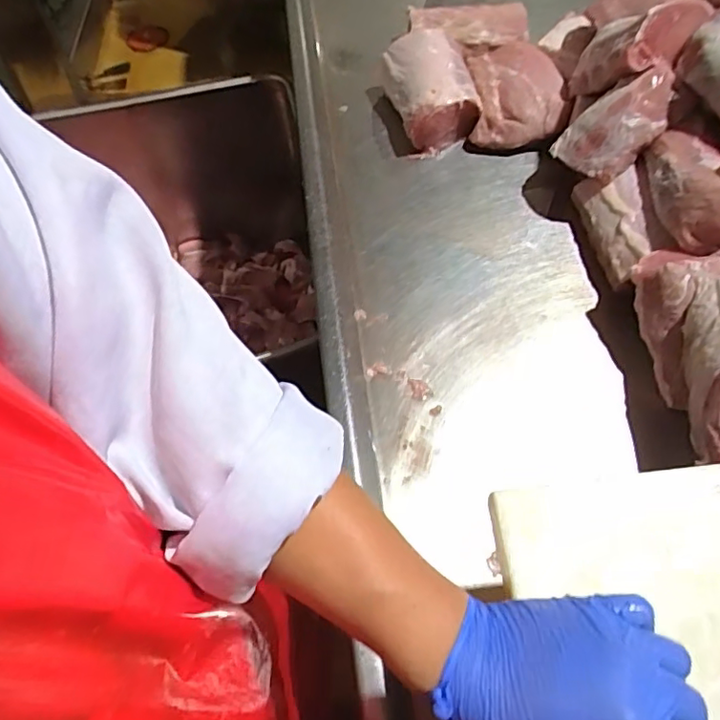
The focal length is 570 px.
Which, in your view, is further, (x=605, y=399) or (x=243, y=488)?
(x=605, y=399)

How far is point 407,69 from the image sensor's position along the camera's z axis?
0.82 m

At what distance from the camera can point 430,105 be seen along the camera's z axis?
2.563 ft

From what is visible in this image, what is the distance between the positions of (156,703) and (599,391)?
514 mm

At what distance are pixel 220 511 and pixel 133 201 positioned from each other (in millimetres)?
154

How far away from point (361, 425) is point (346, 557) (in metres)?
0.33

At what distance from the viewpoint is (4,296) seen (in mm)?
209

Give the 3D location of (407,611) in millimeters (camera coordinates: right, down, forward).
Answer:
(23, 123, 282)

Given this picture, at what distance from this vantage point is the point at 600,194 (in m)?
0.71

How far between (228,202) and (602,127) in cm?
104.1

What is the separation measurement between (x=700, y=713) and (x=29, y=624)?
301mm

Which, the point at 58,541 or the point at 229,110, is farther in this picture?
the point at 229,110

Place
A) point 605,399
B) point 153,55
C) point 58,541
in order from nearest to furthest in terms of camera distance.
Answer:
point 58,541, point 605,399, point 153,55

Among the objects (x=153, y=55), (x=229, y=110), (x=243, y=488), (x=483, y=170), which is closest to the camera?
(x=243, y=488)

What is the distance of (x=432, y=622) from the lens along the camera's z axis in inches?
11.18

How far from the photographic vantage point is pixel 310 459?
29.1cm

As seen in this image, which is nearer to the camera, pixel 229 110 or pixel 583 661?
pixel 583 661

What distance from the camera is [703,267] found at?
58.4 cm

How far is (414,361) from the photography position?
0.64m

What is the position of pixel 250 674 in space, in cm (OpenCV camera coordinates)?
(-6.5, 18.7, 34.1)

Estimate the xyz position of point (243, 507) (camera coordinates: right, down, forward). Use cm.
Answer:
(-5.5, 7.0, 27.1)

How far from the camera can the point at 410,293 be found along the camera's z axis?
0.70 m

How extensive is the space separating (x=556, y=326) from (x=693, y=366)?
162 millimetres
